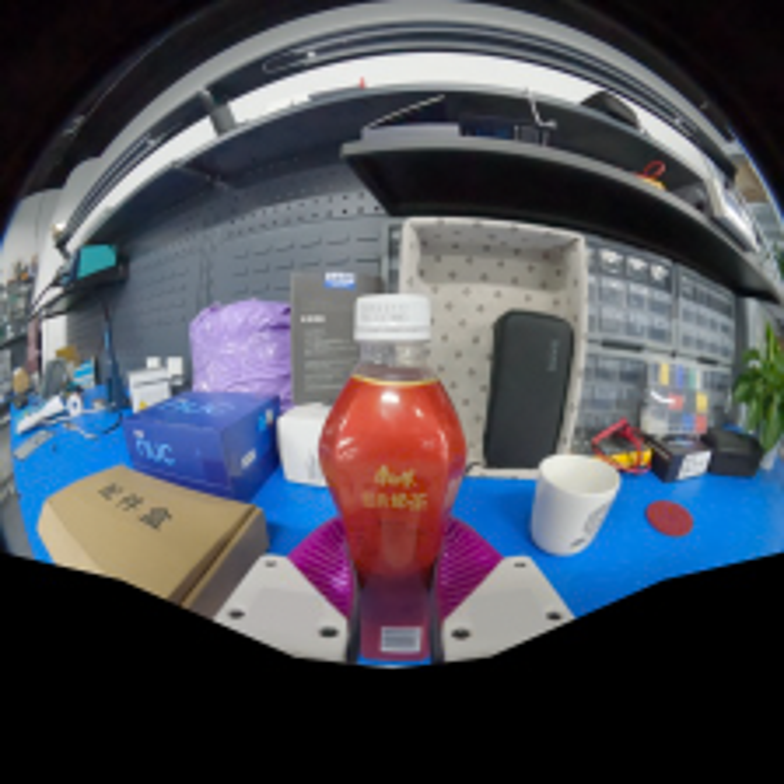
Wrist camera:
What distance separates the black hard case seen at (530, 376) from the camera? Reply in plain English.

Estimated at 14 inches.

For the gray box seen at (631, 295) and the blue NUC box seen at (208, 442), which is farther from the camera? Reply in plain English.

The gray box sits farther back.

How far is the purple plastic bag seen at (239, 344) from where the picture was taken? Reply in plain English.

Around 18 inches.

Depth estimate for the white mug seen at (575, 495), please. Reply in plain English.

8 inches or so.

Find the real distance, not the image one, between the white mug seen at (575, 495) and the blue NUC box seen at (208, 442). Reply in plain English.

Around 14 inches, point to point.

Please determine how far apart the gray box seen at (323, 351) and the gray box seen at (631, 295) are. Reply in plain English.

roughly 21 inches

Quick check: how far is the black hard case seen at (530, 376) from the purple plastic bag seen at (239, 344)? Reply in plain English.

My estimate is 17 inches.

